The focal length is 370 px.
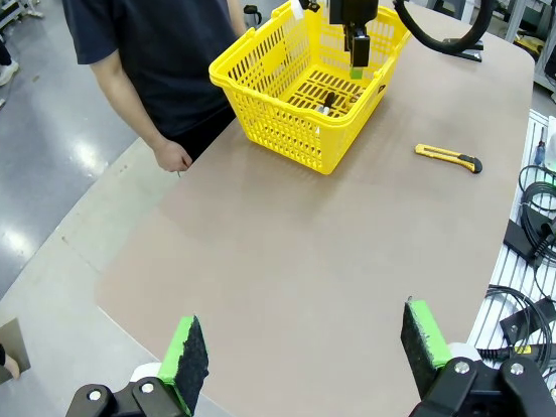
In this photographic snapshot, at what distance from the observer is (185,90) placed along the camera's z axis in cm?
85.1

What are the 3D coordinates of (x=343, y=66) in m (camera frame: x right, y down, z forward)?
(0.152, -0.326, 0.788)

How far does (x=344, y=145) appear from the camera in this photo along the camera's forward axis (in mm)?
630

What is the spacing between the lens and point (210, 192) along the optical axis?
0.67 metres

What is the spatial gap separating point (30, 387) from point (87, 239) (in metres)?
0.80

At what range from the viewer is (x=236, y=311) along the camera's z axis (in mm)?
559

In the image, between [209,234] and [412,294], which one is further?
[209,234]

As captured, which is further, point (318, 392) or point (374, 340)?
point (374, 340)

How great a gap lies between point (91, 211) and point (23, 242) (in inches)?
18.95

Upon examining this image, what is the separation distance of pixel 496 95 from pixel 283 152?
1.877 feet

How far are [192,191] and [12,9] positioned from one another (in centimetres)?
449.5

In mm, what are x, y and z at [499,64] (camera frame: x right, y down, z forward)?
(617, -399, 830)

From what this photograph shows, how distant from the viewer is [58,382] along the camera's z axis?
1292 mm

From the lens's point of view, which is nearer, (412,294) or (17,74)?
(412,294)

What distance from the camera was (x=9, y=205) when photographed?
1.81 m

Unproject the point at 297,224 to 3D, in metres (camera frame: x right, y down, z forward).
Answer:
(0.034, 0.027, 0.629)

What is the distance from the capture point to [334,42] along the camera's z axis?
75.7 cm

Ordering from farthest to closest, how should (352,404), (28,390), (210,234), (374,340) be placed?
(28,390) → (210,234) → (374,340) → (352,404)

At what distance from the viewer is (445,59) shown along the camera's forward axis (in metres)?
0.84

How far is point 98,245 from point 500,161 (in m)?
1.68

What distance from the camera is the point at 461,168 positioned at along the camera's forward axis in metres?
0.67

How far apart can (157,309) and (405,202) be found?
18.54 inches

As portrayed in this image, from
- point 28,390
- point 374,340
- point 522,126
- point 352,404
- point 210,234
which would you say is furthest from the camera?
point 28,390
